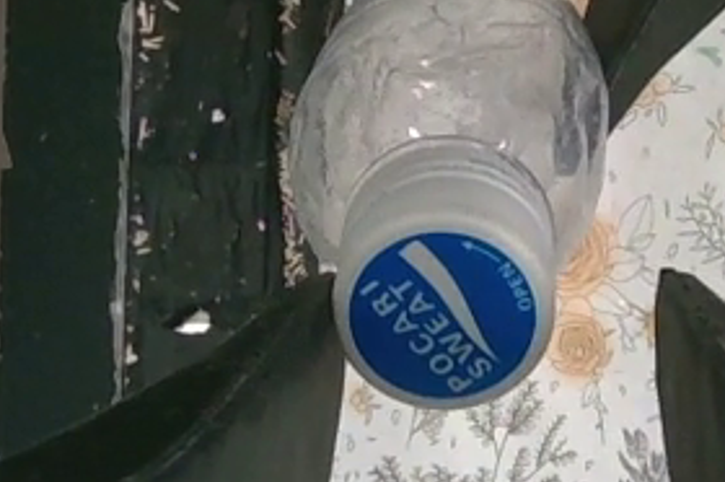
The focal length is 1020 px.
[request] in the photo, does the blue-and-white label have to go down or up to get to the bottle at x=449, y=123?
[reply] up
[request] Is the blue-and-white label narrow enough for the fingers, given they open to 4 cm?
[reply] yep
